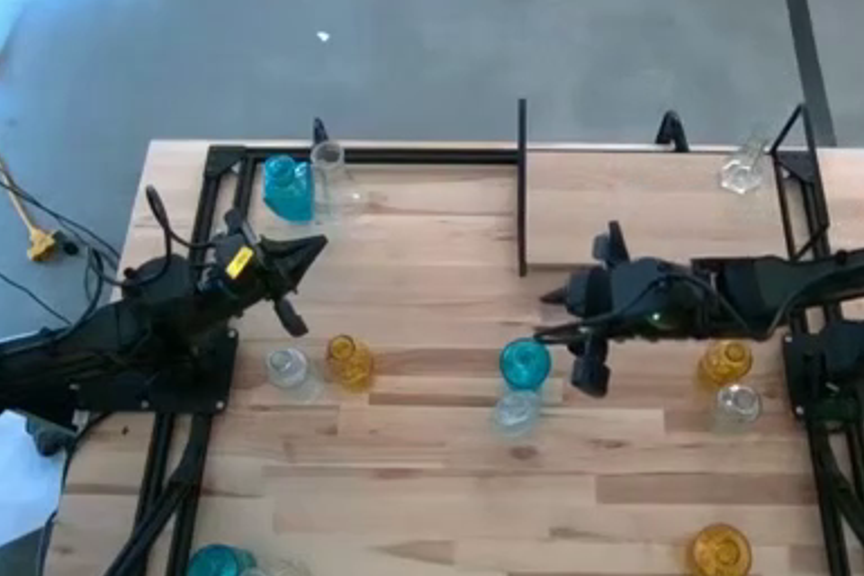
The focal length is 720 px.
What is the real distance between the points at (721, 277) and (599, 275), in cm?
12.3
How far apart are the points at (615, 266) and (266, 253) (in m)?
0.432
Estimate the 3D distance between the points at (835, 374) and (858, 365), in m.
0.033
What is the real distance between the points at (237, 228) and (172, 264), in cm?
11.2
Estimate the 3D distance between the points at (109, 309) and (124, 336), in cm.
4.5
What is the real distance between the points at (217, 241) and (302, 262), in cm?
10.9
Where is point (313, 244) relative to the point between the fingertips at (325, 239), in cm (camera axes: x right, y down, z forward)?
-1.2, 0.6, -1.1
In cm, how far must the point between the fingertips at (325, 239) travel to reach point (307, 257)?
3.5
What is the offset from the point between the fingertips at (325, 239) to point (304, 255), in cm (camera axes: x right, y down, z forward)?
-2.1, 2.1, -2.0
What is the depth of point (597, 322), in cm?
73.8
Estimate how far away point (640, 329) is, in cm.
77.2
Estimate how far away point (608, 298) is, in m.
0.762
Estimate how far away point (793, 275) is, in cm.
70.2
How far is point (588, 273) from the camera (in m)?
0.753
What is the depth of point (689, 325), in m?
0.737
